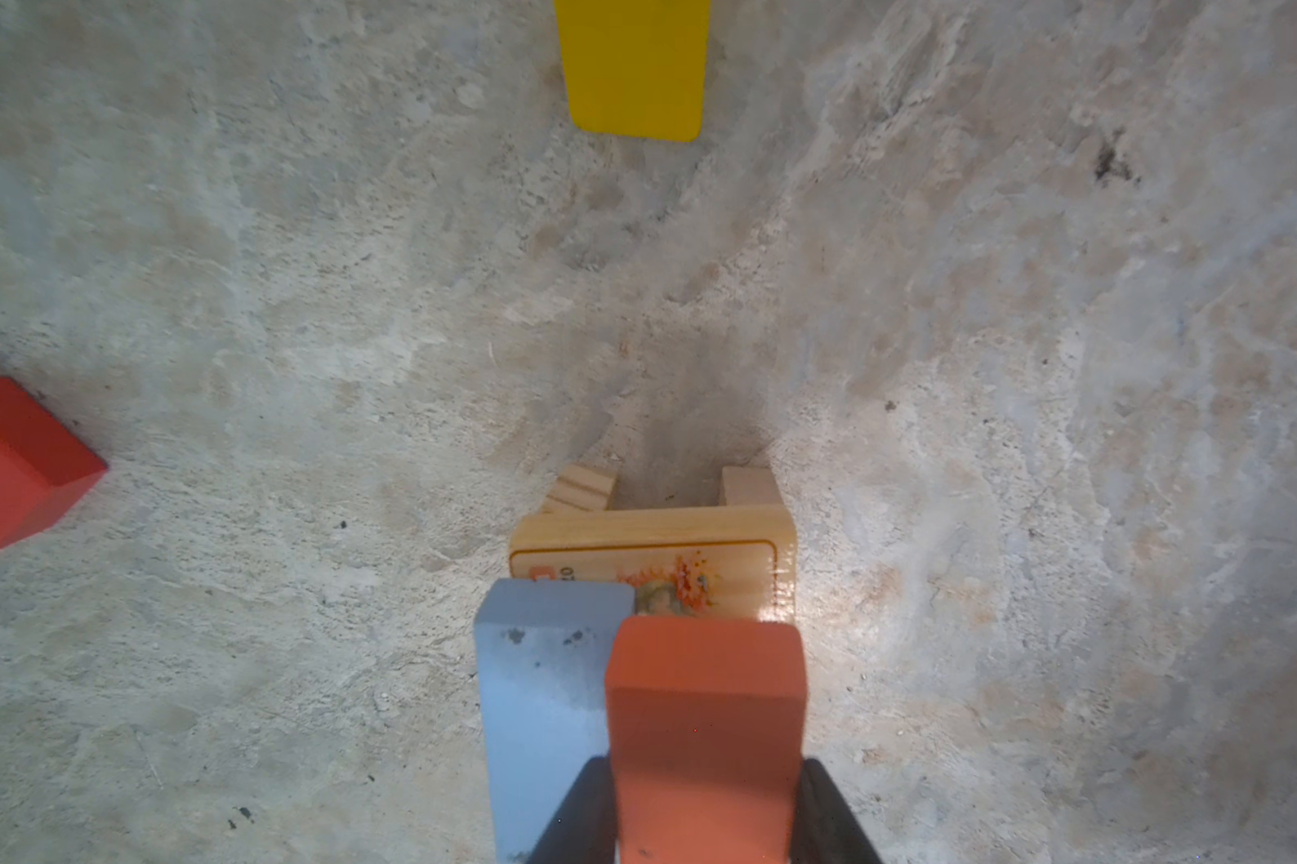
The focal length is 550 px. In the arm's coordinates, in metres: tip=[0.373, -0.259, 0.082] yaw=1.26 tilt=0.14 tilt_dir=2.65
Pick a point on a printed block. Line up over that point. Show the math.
Printed block: pixel (656, 563)
Spot straight below the gripper: (695, 788)
Error right in the picture ≈ -0.007 m
Error up in the picture ≈ 0.024 m
Picture right, in the arm's axes = (cos(yaw), sin(yaw)) = (cos(1.26), sin(1.26)) = (0.306, 0.952)
Picture up, in the arm's axes = (-sin(yaw), cos(yaw)) = (-0.952, 0.306)
Move = error right * picture right + error up * picture up = -0.007 * (0.306, 0.952) + 0.024 * (-0.952, 0.306) = (-0.025, 0.001) m
Goal = tip + move = (0.373, -0.259) + (-0.025, 0.001) = (0.348, -0.258) m
Distance to move = sqrt((-0.025)^2 + 0.001^2) = 0.025 m
Already lined up (within 0.02 m)? 0.025 >= 0.02, so no
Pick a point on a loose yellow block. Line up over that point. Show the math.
Loose yellow block: pixel (631, 40)
Spot straight below the gripper: (695, 788)
Error right in the picture ≈ -0.009 m
Error up in the picture ≈ 0.118 m
Picture right, in the arm's axes = (cos(yaw), sin(yaw)) = (cos(1.26), sin(1.26)) = (0.306, 0.952)
Picture up, in the arm's axes = (-sin(yaw), cos(yaw)) = (-0.952, 0.306)
Move = error right * picture right + error up * picture up = -0.009 * (0.306, 0.952) + 0.118 * (-0.952, 0.306) = (-0.115, 0.028) m
Goal = tip + move = (0.373, -0.259) + (-0.115, 0.028) = (0.258, -0.231) m
Distance to move = sqrt((-0.115)^2 + 0.028^2) = 0.118 m
Already lined up (within 0.02 m)? 0.118 >= 0.02, so no
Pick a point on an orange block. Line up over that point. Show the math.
Orange block: pixel (703, 693)
Spot straight below the gripper: (695, 788)
Error right in the picture ≈ 0.002 m
Error up in the picture ≈ 0.027 m
Picture right, in the arm's axes = (cos(yaw), sin(yaw)) = (cos(1.26), sin(1.26)) = (0.306, 0.952)
Picture up, in the arm's axes = (-sin(yaw), cos(yaw)) = (-0.952, 0.306)
Move = error right * picture right + error up * picture up = 0.002 * (0.306, 0.952) + 0.027 * (-0.952, 0.306) = (-0.025, 0.010) m
Goal = tip + move = (0.373, -0.259) + (-0.025, 0.010) = (0.348, -0.249) m
Distance to move = sqrt((-0.025)^2 + 0.010^2) = 0.027 m
Already lined up (within 0.02 m)? 0.027 >= 0.02, so no
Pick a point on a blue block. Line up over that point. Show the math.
Blue block: pixel (541, 712)
Spot straight below the gripper: (695, 788)
Error right in the picture ≈ -0.029 m
Error up in the picture ≈ 0.002 m
Picture right, in the arm's axes = (cos(yaw), sin(yaw)) = (cos(1.26), sin(1.26)) = (0.306, 0.952)
Picture up, in the arm's axes = (-sin(yaw), cos(yaw)) = (-0.952, 0.306)
Move = error right * picture right + error up * picture up = -0.029 * (0.306, 0.952) + 0.002 * (-0.952, 0.306) = (-0.011, -0.027) m
Goal = tip + move = (0.373, -0.259) + (-0.011, -0.027) = (0.362, -0.286) m
Distance to move = sqrt((-0.011)^2 + (-0.027)^2) = 0.029 m
Already lined up (within 0.02 m)? 0.029 >= 0.02, so no
